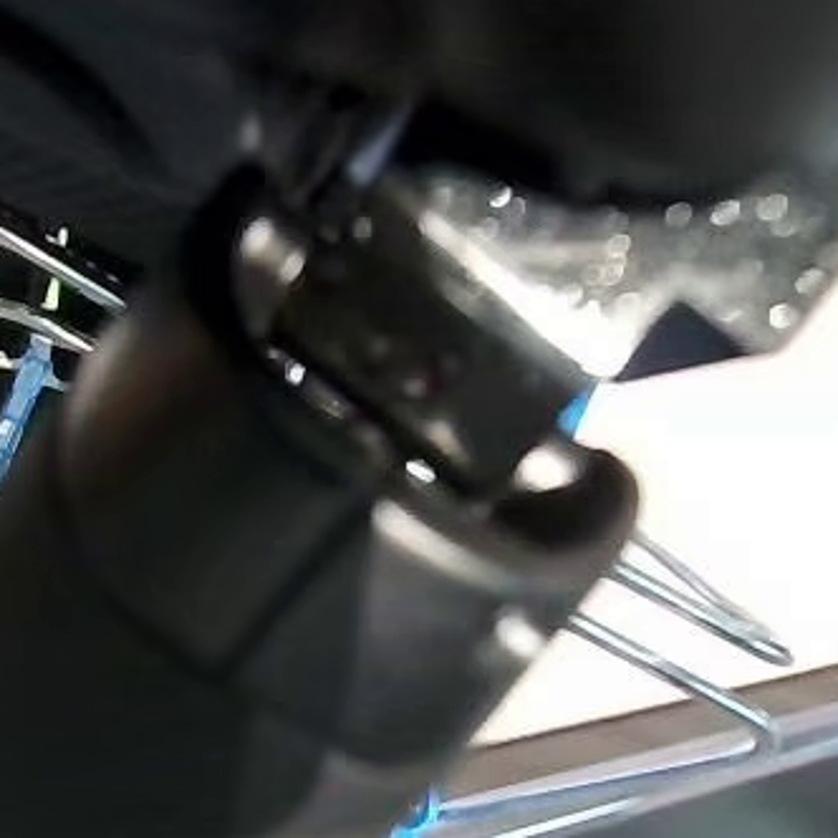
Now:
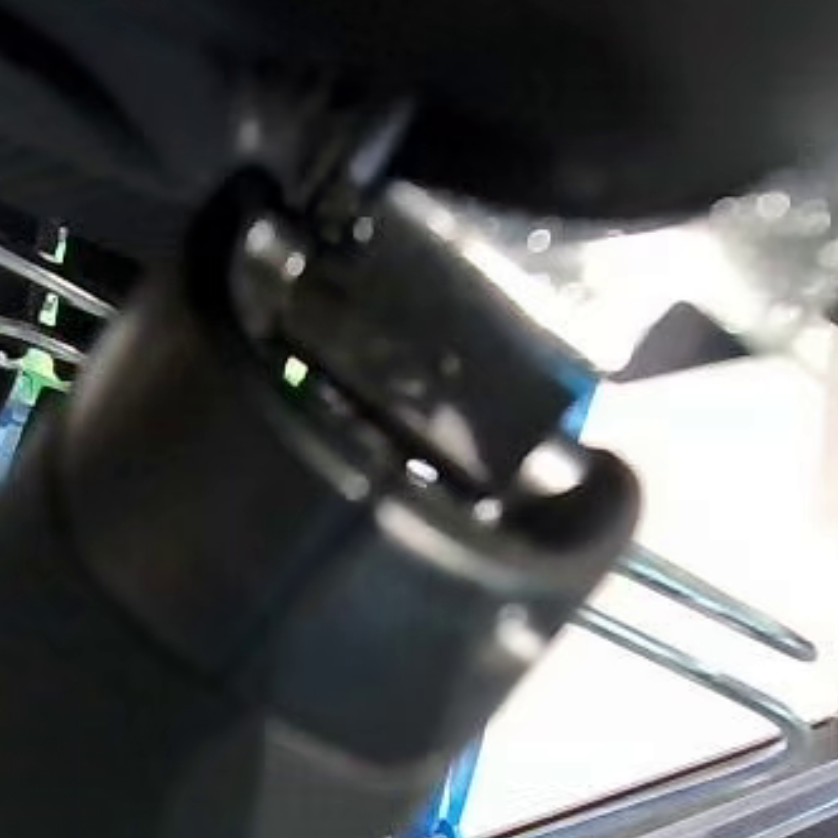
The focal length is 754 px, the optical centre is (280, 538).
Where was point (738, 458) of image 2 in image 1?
[789, 382]
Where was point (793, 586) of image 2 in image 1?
[830, 523]
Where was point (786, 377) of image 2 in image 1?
out of view
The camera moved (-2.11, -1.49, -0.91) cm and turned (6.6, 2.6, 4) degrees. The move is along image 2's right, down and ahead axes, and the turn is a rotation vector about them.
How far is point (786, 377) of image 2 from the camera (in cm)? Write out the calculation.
Same point in image 1: out of view, so can't triangulate
Depth ≈ 84.6 cm
